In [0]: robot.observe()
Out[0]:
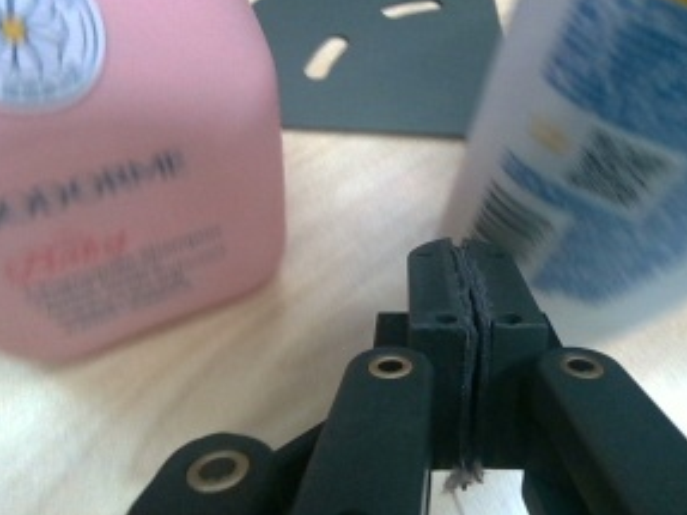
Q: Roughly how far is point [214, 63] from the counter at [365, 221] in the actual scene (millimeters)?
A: approx 80 millimeters
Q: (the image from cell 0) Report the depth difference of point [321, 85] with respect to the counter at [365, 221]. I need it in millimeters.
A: by 26 millimeters
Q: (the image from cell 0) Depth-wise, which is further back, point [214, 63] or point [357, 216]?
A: I think point [357, 216].
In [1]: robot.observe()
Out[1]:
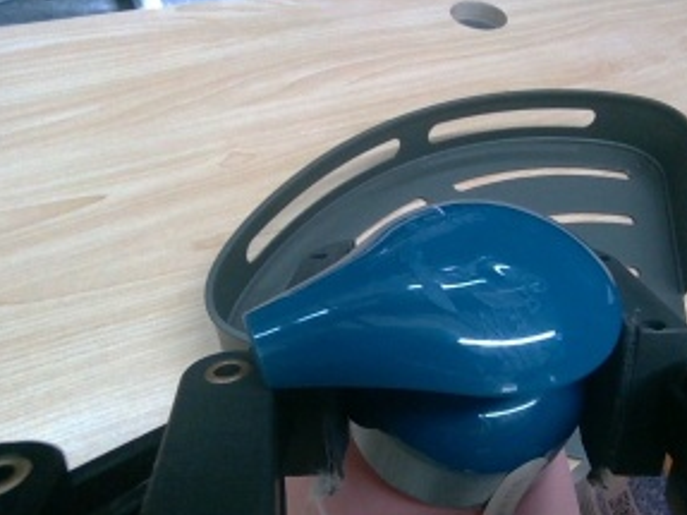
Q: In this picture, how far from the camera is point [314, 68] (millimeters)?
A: It's about 382 millimeters away.
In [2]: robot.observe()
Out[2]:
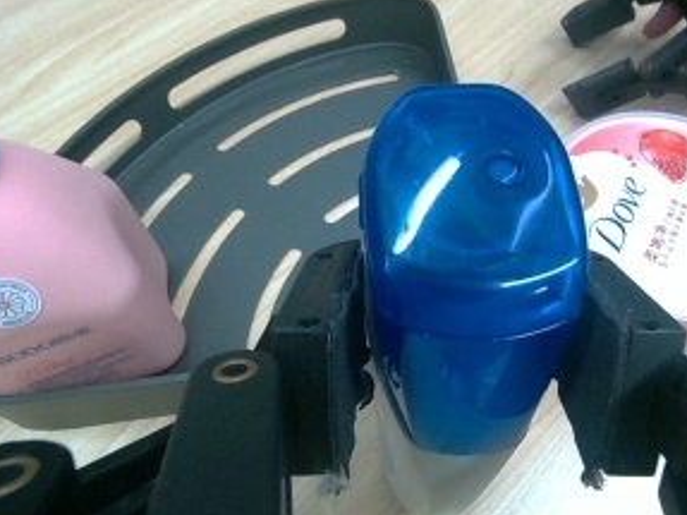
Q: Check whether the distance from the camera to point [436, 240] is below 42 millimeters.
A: no
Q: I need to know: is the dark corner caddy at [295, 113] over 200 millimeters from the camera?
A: yes
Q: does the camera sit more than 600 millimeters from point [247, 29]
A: no
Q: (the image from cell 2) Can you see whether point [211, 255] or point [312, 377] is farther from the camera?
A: The more distant is point [211, 255].
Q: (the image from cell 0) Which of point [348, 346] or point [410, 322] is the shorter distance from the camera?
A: Point [410, 322] is in front.
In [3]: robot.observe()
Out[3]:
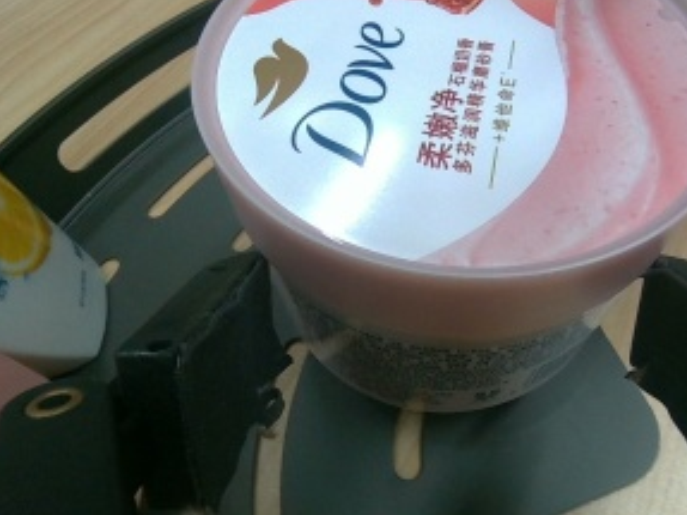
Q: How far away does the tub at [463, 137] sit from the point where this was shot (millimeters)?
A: Somewhere near 73 millimeters.
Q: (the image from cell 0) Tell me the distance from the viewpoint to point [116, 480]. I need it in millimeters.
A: Maybe 116 millimeters.
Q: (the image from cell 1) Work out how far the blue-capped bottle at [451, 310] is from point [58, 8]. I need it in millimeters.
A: Looks like 1866 millimeters.
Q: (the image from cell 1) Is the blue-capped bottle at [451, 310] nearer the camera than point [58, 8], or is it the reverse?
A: The closer one is the blue-capped bottle at [451, 310].
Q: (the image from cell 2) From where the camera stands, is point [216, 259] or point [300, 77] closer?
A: Point [216, 259] is closer to the camera.
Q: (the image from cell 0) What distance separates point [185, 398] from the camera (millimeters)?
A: 125 millimeters from the camera.
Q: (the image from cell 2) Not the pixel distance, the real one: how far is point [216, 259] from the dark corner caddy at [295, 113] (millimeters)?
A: I get 104 millimeters.
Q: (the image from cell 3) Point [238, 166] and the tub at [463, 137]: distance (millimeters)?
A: They're about 32 millimeters apart.
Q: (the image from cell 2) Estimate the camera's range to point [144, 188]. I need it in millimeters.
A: It's roughly 291 millimeters from the lens.
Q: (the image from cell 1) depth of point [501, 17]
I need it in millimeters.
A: The camera is 442 millimeters from point [501, 17].
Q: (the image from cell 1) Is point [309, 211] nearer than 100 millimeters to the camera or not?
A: no
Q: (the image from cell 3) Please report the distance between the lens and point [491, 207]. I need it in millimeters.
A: Somewhere near 68 millimeters.
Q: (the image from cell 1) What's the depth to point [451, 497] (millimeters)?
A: That's 87 millimeters.
